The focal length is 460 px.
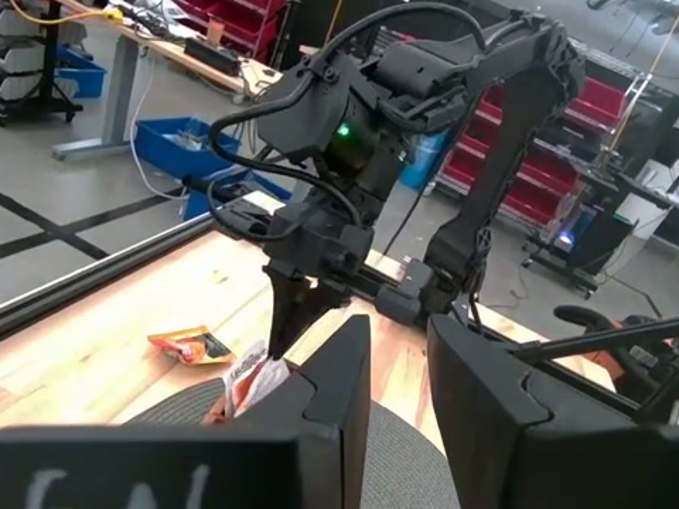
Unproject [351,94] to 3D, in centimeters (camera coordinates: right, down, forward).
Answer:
(0.9, -11.0, 31.6)

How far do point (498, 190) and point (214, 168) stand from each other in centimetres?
241.0

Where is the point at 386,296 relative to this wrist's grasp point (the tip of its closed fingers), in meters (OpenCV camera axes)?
(0.058, 0.044, 0.590)

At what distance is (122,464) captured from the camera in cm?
3.5

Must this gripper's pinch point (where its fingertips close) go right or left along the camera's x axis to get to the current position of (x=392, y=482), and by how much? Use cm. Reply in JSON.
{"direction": "right", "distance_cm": 3.7}

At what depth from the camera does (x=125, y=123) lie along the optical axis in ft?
9.054

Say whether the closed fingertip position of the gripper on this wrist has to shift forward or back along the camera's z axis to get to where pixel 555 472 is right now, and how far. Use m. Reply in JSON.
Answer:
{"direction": "back", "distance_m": 0.060}

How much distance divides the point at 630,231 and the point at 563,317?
1658mm

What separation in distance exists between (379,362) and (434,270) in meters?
0.179

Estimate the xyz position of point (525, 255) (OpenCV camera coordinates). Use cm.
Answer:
(165.9, 0.6, 400.5)

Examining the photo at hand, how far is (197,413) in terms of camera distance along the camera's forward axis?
429 millimetres

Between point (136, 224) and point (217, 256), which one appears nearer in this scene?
point (217, 256)

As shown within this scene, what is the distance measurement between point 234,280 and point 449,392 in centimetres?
57.5

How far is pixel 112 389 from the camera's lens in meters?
0.420

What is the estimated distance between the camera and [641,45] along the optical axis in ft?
13.417

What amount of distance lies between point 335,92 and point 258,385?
0.238 m

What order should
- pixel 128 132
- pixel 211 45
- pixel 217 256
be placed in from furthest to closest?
pixel 128 132, pixel 211 45, pixel 217 256

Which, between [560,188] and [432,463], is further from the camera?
[560,188]

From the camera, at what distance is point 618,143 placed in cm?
370.7

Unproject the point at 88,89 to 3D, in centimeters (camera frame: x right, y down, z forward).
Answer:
(-173.4, -114.1, 323.0)

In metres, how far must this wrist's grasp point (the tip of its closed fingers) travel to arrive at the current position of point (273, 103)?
0.233

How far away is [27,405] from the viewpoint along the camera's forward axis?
379 mm

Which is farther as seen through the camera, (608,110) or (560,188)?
(560,188)

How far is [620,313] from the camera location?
3525 mm

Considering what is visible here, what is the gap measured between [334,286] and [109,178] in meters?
2.471

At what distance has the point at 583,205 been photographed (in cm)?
365.2

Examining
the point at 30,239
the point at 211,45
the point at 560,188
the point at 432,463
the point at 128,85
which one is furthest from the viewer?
the point at 560,188
